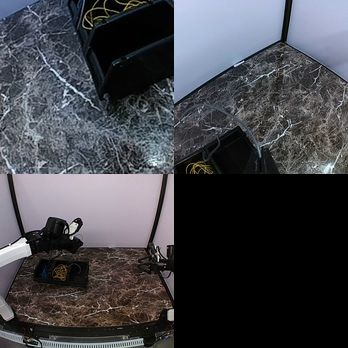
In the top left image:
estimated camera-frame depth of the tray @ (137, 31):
50.5 cm
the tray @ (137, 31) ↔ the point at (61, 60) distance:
17.5 cm
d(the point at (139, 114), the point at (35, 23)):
44.5 cm
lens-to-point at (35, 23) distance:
75.5 cm
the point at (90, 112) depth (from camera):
46.3 cm
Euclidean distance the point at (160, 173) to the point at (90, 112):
15.9 cm
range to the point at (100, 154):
40.2 cm
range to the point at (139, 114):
42.6 cm
